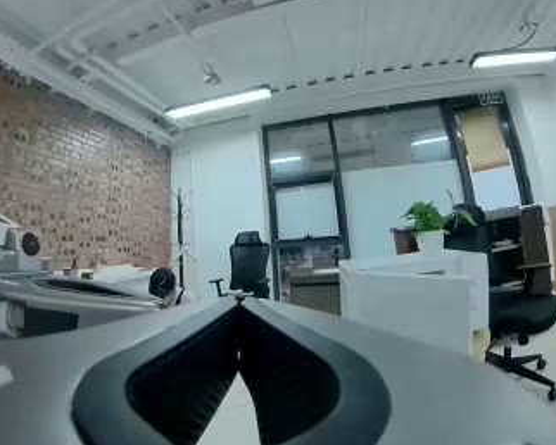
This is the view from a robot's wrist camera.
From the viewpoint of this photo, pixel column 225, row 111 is 3288 millimeters away.
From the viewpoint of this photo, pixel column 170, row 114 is 2530 millimeters away.
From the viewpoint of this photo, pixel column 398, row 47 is 2343 millimeters away.
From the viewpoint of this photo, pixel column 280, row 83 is 2956 millimeters away.
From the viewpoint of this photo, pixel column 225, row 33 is 1964 millimeters away.
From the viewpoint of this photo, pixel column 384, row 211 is 3248 millimeters away.
